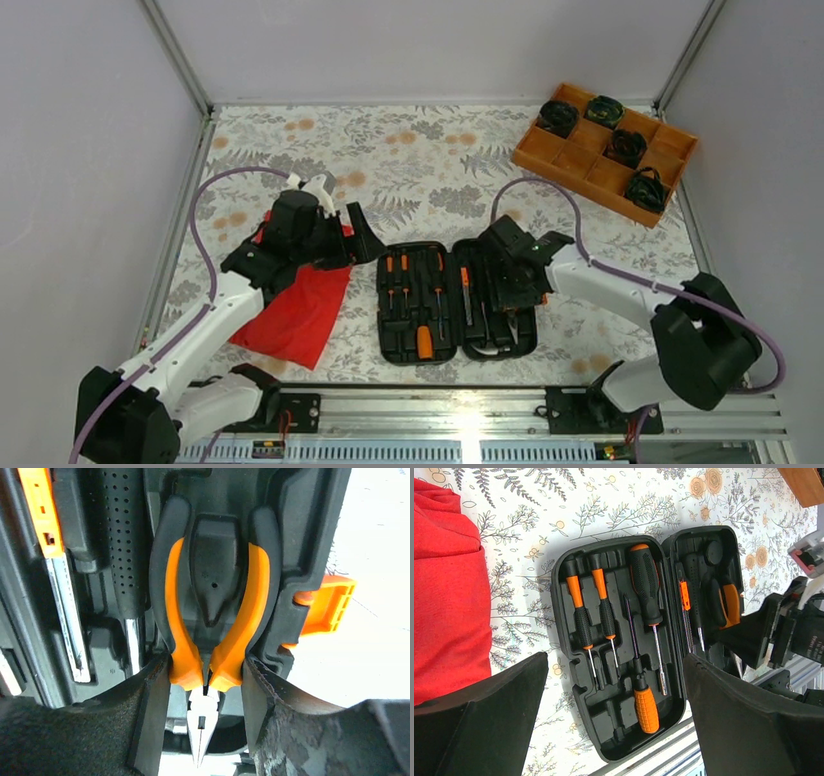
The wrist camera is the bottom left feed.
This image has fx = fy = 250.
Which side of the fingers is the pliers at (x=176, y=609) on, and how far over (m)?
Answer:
left: 0.014
